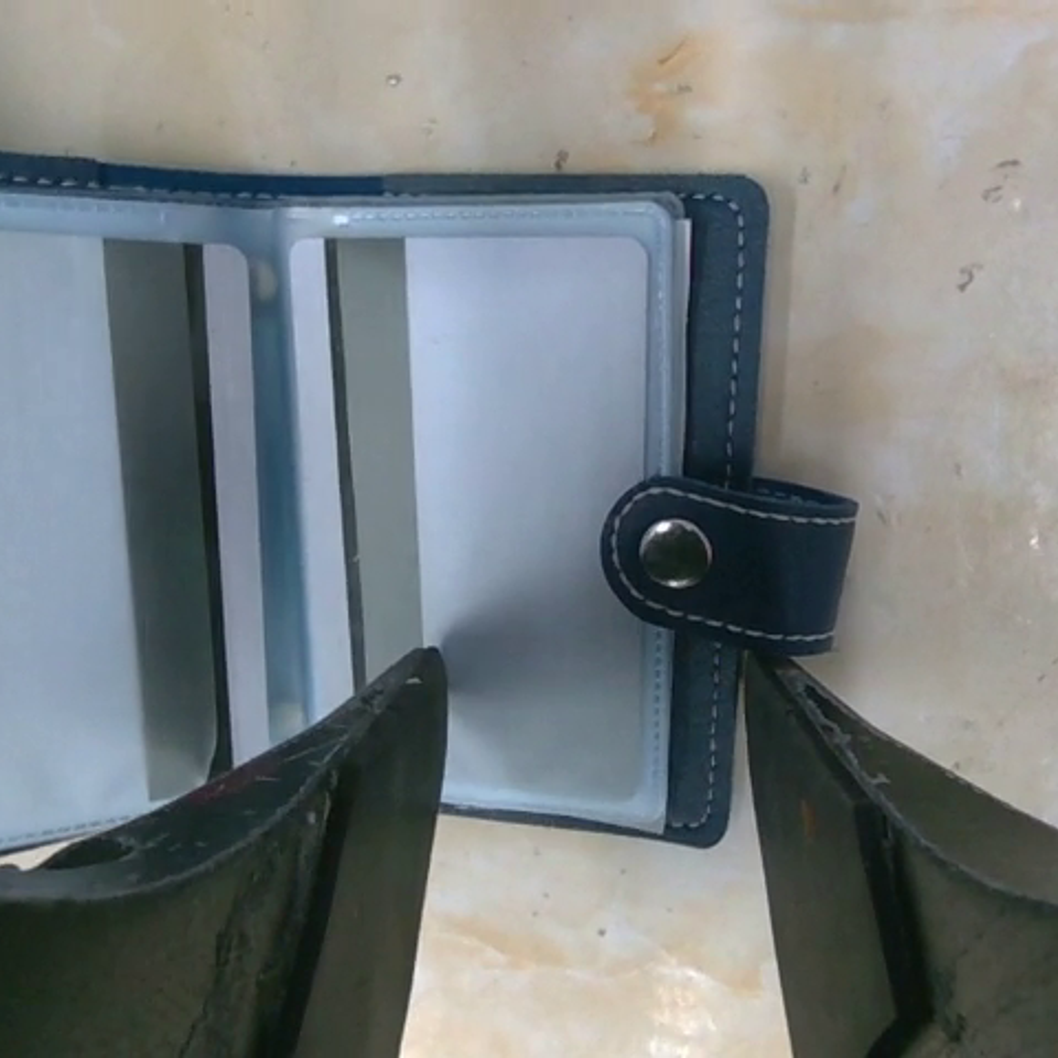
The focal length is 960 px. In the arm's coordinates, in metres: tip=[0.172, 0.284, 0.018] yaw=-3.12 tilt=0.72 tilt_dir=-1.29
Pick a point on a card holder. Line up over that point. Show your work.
Card holder: pixel (170, 439)
Spot straight below the gripper: (596, 666)
Offset right in the picture ≈ -0.057 m
Offset up in the picture ≈ 0.036 m
Picture right, in the arm's axes = (cos(yaw), sin(yaw)) = (cos(-3.12), sin(-3.12)) = (-1.000, -0.022)
Picture up, in the arm's axes = (-sin(yaw), cos(yaw)) = (0.022, -1.000)
Move = offset right × picture right + offset up × picture up = -0.057 × (-1.000, -0.022) + 0.036 × (0.022, -1.000) = (0.058, -0.035) m
New position = tip + move = (0.172, 0.284) + (0.058, -0.035) = (0.230, 0.249) m
Length of the move = √(0.058² + (-0.035)²) = 0.068 m
Lined up before the move (within 0.02 m)? 0.068 ≥ 0.02, so no
